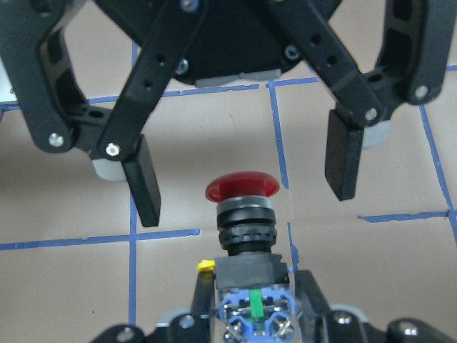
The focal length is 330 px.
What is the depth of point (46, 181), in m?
0.538
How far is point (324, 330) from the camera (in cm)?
10.8
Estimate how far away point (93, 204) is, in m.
0.522
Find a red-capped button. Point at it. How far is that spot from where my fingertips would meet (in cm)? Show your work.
Where the fingertips would meet: pixel (254, 291), depth ~ 16.0 cm
Red-capped button: pixel (241, 184), depth ~ 16.0 cm
Forward = object depth - fingertip depth = 16.0 - 16.0 = 0.0 cm
Right of the fingertips ~ -0.6 cm
Down from the fingertips ~ -5.2 cm
Straight-line distance = sqrt(forward**2 + right**2 + down**2) = sqrt(0.0**2 + (-0.6)**2 + (-5.2)**2) = 5.2 cm
